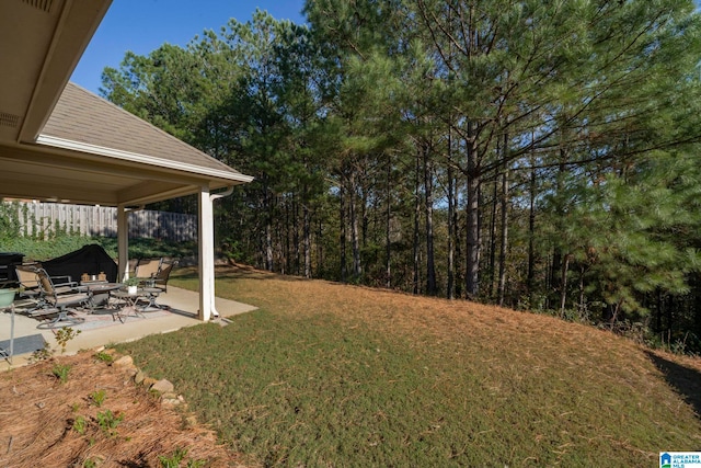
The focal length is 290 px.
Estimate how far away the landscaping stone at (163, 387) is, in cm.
277.1
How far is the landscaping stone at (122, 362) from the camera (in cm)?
330.8
